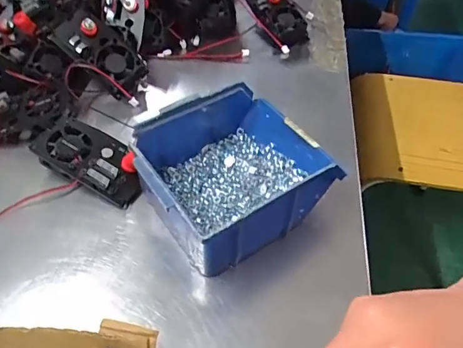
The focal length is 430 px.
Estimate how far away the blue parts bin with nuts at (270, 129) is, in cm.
35.9
